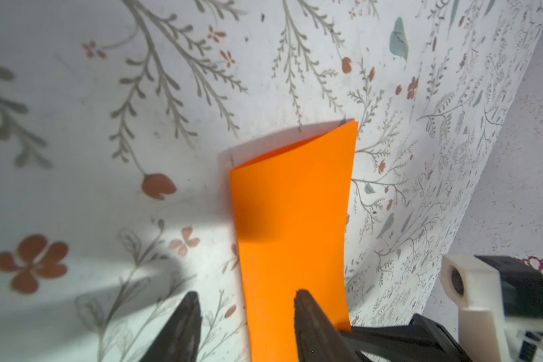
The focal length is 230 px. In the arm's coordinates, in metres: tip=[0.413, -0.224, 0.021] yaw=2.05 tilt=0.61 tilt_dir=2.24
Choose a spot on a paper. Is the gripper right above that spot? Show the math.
Paper: at (292, 218)
Spot straight below the gripper: (222, 270)
Gap right in the picture ≈ 0.044 m
Gap up in the picture ≈ 0.012 m
Picture right, in the arm's axes = (cos(yaw), sin(yaw)) = (cos(2.05), sin(2.05)) = (-0.461, 0.887)
Picture up, in the arm's axes = (-sin(yaw), cos(yaw)) = (-0.887, -0.461)
Move = gap right × picture right + gap up × picture up = 0.044 × (-0.461, 0.887) + 0.012 × (-0.887, -0.461) = (-0.031, 0.033) m
Goal = tip + move = (0.413, -0.224) + (-0.031, 0.033) = (0.382, -0.191) m
Distance to move = √((-0.031)² + 0.033²) = 0.045 m
Lined up (within 0.02 m)? 0.045 ≥ 0.02, so no
